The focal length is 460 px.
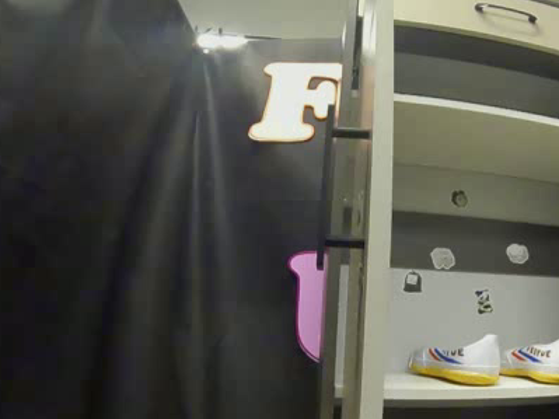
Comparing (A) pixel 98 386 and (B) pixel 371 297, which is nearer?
(B) pixel 371 297

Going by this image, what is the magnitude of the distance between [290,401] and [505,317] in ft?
1.787

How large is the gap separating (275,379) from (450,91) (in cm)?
82.1

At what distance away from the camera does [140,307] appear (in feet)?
2.982

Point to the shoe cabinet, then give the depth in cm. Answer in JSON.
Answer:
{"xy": [496, 41], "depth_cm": 64.0}

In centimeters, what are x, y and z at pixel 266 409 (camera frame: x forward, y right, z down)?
(96.0, -4.3, 53.1)

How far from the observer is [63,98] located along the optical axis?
0.634 metres

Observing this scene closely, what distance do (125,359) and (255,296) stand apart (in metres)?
0.363

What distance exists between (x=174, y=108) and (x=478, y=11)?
30.19 inches

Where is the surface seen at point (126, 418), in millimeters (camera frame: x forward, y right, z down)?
(783, -330, 460)

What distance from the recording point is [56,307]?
2.071 feet

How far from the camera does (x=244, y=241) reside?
110.4 centimetres

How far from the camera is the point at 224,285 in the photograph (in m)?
1.069

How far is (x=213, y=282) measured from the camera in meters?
1.078

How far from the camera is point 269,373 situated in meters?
0.991

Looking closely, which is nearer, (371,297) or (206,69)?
(371,297)

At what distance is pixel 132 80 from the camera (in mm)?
866

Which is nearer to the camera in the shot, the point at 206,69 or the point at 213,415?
the point at 213,415
